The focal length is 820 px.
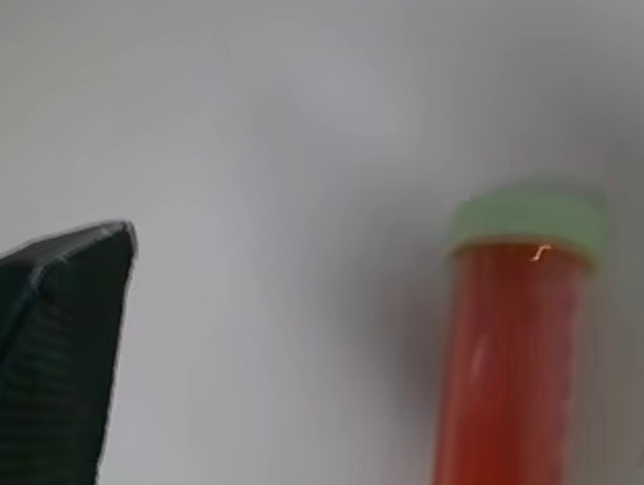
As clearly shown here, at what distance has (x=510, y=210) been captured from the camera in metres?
0.178

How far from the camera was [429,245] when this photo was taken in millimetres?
196

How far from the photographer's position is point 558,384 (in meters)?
0.165

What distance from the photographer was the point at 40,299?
0.073m

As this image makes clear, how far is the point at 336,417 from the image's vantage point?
181 millimetres

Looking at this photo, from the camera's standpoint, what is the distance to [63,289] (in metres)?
0.079

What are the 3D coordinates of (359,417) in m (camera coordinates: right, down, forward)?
(0.008, 0.038, 0.181)

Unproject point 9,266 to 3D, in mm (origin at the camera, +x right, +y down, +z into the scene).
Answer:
(-29, 2, 76)

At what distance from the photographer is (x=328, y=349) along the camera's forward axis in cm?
18.6

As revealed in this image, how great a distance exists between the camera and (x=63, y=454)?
0.077m

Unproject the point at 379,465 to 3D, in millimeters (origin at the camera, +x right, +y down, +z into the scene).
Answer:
(13, 48, 177)

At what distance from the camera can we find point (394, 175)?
0.202 m
